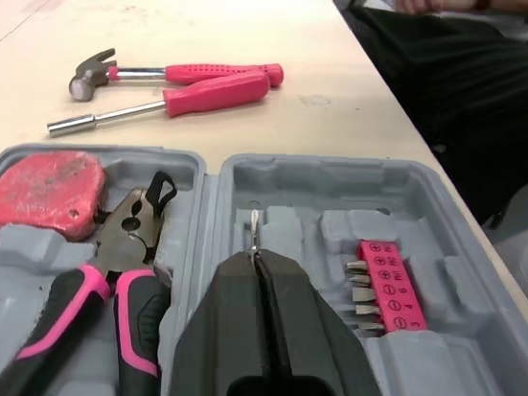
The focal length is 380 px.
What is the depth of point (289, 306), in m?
0.07
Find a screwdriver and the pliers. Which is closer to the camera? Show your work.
Screwdriver: at (235, 90), depth: about 30.1 cm
Pliers: at (127, 237), depth: about 17.8 cm
Compare the depths: 17.8 < 30.1
Closer to the camera: pliers
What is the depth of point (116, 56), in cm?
39.5
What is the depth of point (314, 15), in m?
0.48
